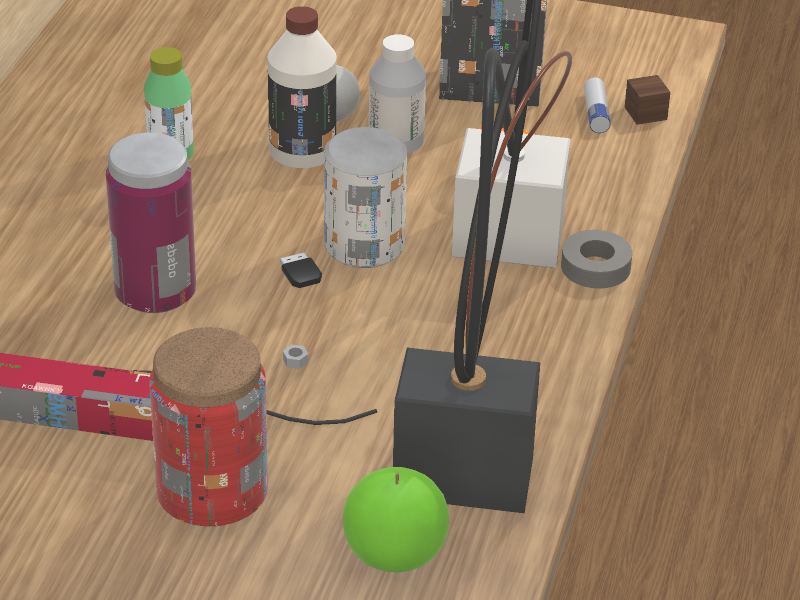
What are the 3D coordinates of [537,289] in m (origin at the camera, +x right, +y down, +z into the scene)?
(0.124, -0.009, 2.026)

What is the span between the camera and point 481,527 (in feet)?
5.850

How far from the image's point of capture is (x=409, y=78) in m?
2.143

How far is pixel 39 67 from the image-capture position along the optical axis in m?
2.300

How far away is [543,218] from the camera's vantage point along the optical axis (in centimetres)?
201.8

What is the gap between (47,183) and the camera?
7.020 ft

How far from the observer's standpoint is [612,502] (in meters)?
2.954

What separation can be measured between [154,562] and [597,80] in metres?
0.776

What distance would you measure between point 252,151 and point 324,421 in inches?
16.07

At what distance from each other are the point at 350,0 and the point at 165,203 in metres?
0.579

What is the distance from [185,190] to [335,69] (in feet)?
0.887

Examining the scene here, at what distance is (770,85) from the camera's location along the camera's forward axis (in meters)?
3.759

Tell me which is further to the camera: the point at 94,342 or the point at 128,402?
the point at 94,342

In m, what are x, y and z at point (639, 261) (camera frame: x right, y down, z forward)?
(0.220, -0.035, 2.063)

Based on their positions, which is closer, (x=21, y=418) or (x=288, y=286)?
(x=21, y=418)

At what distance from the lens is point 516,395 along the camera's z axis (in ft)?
5.729

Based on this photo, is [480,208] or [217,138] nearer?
[480,208]

